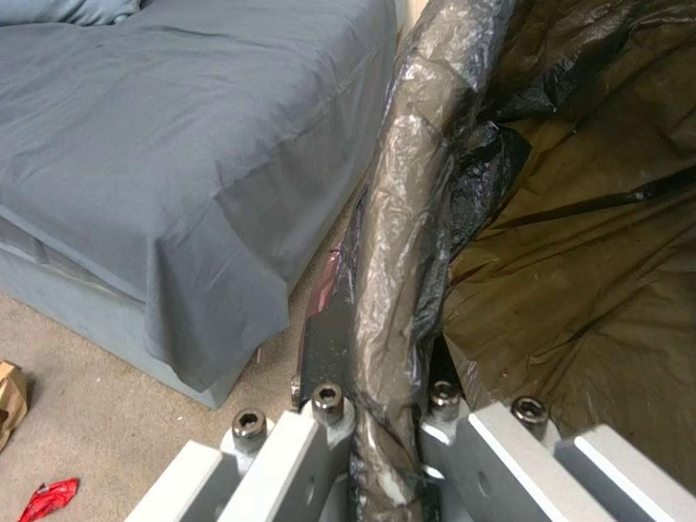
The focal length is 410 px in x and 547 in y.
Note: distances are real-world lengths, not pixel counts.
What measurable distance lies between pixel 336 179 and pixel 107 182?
0.330m

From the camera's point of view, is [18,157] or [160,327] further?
[18,157]

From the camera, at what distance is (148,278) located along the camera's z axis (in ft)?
1.312

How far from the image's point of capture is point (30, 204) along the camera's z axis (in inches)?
17.54

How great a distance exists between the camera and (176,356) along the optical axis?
43.8cm

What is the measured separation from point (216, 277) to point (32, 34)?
0.736 meters

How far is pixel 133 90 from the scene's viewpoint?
568 millimetres

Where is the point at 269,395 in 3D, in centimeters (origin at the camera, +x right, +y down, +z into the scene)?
(-11.3, 14.5, 58.5)

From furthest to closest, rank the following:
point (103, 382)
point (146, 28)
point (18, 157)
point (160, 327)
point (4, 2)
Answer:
point (4, 2), point (146, 28), point (103, 382), point (18, 157), point (160, 327)

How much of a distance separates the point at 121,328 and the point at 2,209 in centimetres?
17.7

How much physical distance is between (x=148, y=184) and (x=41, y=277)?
0.333 metres

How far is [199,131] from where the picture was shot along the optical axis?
0.472 m

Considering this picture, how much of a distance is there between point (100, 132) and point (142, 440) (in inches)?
12.38

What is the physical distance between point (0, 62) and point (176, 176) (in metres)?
0.591

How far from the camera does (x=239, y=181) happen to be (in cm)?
45.1

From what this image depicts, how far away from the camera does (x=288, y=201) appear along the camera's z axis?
53.7cm

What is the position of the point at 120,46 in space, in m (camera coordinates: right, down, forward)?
(-0.392, -0.278, 0.695)

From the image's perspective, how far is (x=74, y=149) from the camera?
0.482 meters

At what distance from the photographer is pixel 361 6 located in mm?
704

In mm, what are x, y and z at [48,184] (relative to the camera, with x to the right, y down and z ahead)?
(-332, -64, 441)

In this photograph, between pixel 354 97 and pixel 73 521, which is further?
pixel 354 97

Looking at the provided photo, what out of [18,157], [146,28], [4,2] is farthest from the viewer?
[4,2]
